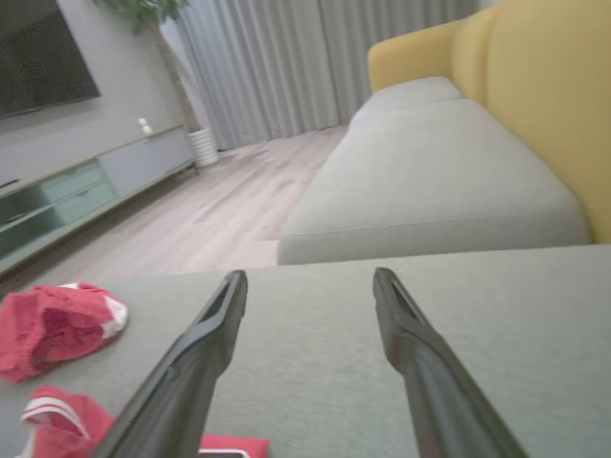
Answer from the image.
(1) Let me know the depth of point (254, 186). Answer in feet. A rough figure will do.
Solution: In this image, the depth of point (254, 186) is roughly 7 feet.
(2) In three-dimensional space, how far apart are point (227, 236) and point (297, 95)? Answer in feet. A rough figure will do.
Solution: Between point (227, 236) and point (297, 95), the distance is 8 feet.
(3) Depth of point (297, 95) minus depth of point (82, 301)? Answer in feet. A rough figure will do.
Solution: How much farther point (297, 95) is than point (82, 301) from the camera: 11 feet.
(4) Which is the closer of the two, point (282, 415) or point (6, 259)?
Solution: Of the two, point (282, 415) and point (6, 259), the one nearest the camera is point (282, 415).
